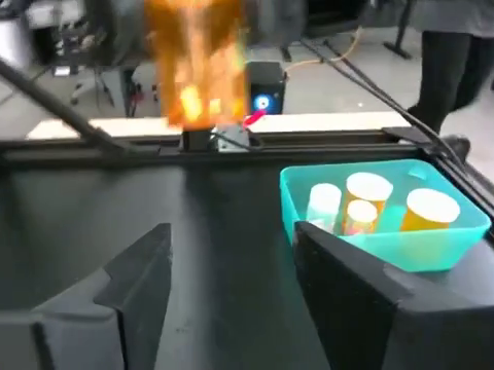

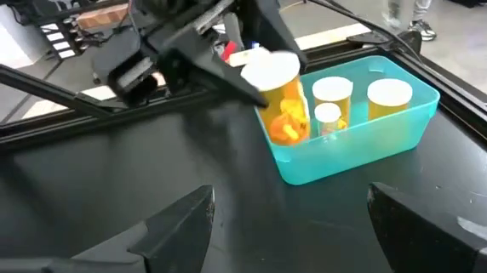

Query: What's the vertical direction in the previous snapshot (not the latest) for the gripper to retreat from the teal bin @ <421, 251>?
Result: up
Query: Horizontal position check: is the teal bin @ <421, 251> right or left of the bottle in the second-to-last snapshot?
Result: right
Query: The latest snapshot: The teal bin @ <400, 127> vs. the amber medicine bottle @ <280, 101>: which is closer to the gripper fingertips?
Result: amber medicine bottle
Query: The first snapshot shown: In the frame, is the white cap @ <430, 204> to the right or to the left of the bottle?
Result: right
